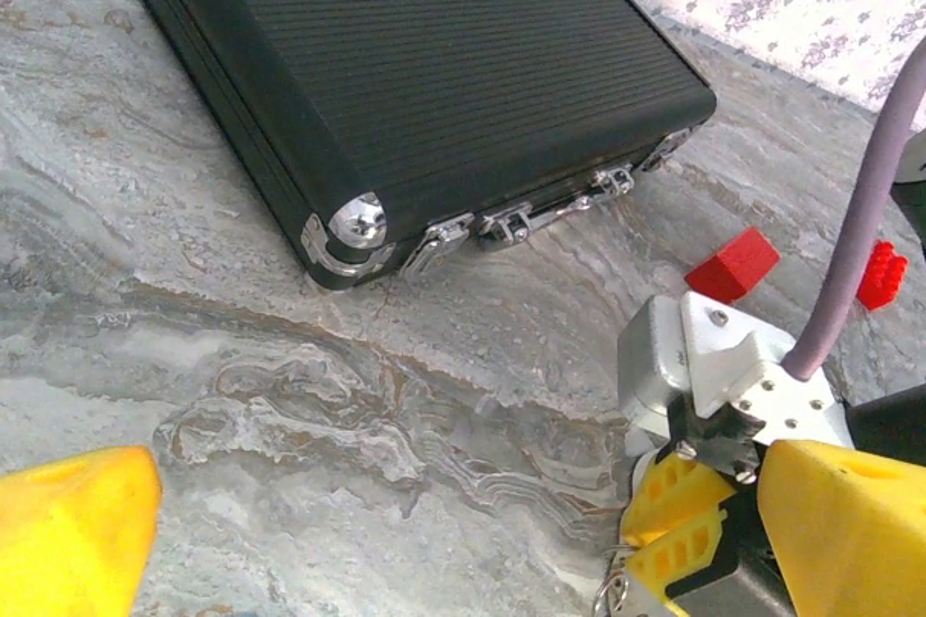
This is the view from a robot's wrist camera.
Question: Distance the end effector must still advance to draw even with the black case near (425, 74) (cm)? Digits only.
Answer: 21.6

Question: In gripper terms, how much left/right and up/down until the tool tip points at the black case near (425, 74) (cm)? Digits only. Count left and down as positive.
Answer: 1.4, -2.6

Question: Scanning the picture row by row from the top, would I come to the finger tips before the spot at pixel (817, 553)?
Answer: yes

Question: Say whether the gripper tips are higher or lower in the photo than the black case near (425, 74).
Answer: lower

